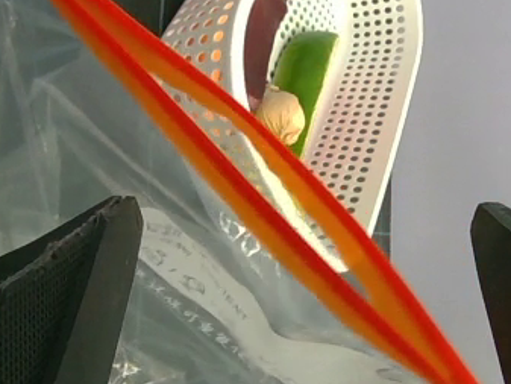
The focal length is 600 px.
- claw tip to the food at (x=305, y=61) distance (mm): 375
